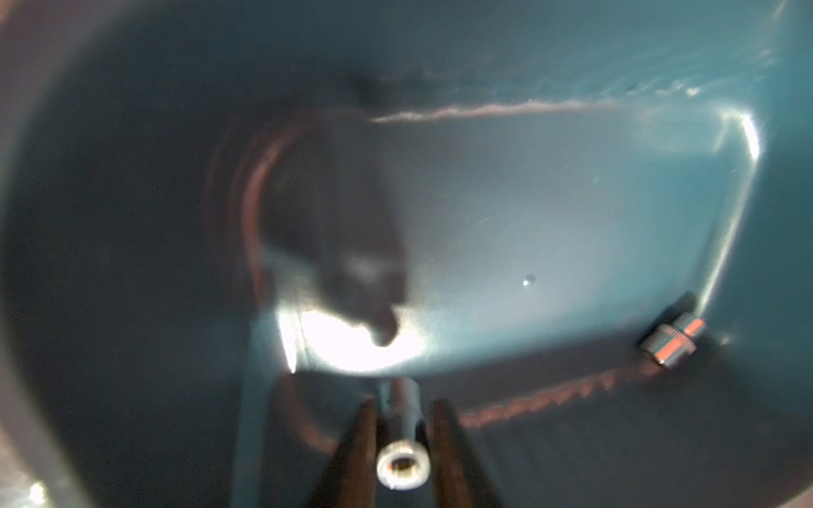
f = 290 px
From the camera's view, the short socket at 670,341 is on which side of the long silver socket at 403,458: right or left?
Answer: right
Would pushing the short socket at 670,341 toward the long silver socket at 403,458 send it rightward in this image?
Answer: no
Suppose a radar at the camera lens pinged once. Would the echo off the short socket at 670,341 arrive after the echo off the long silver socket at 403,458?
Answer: yes
